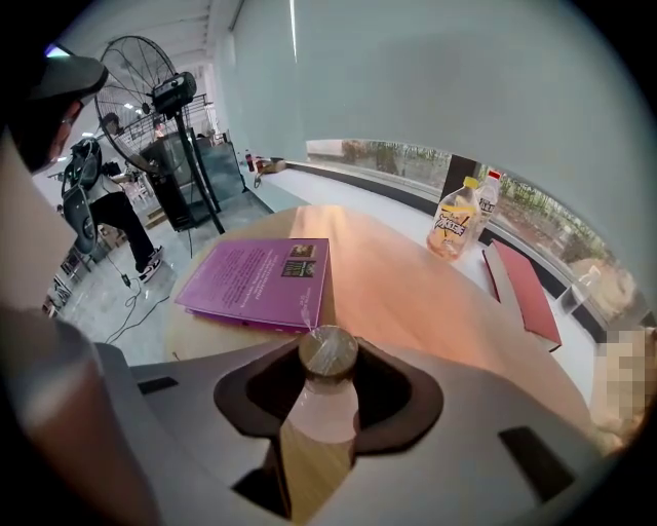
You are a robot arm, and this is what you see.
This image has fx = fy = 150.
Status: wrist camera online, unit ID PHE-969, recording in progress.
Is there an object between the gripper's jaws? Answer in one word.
Yes

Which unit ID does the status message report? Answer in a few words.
Unit ID PHE-969

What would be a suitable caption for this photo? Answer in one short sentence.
A gripper reaches over a wooden table with a purple book on it, near a window ledge.

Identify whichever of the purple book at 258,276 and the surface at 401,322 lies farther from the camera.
the purple book at 258,276

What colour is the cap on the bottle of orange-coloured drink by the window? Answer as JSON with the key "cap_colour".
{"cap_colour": "yellow"}

